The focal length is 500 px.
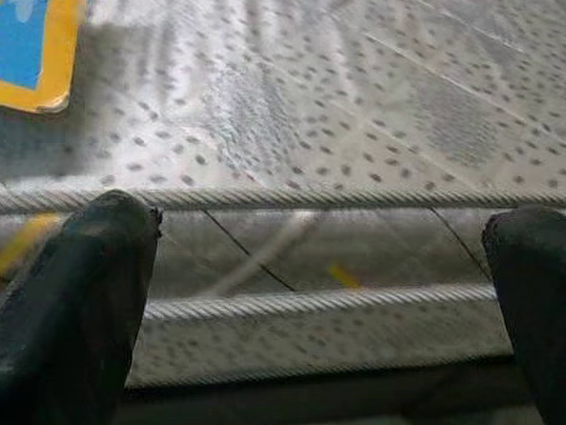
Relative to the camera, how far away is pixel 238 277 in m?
0.306

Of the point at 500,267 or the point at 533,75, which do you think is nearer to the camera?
the point at 500,267

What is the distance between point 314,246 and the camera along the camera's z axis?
307 millimetres

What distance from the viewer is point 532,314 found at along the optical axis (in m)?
0.084

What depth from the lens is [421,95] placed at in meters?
0.389

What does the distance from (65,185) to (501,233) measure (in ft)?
0.807

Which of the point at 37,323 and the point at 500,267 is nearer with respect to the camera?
the point at 37,323

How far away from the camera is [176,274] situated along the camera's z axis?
29.7 centimetres

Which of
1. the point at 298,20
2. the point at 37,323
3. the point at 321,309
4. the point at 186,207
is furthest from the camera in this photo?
the point at 298,20

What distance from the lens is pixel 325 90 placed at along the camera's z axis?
371 millimetres

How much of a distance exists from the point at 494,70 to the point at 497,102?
0.146ft

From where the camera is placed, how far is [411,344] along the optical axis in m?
0.409

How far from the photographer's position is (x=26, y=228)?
265 mm

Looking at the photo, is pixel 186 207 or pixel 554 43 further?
pixel 554 43

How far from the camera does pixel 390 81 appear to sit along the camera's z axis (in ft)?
1.286

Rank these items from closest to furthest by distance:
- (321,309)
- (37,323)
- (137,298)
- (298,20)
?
(37,323)
(137,298)
(321,309)
(298,20)

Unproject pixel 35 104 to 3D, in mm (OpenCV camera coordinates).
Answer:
(-122, -53, 243)

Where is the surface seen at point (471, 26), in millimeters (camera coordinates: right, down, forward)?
(181, -178, 472)

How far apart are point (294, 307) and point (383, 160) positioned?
11.4cm

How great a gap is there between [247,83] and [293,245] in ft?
0.436

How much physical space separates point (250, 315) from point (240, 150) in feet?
0.350

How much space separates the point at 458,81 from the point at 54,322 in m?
0.409

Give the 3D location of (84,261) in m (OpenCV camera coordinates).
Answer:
(-0.027, 0.007, 0.068)
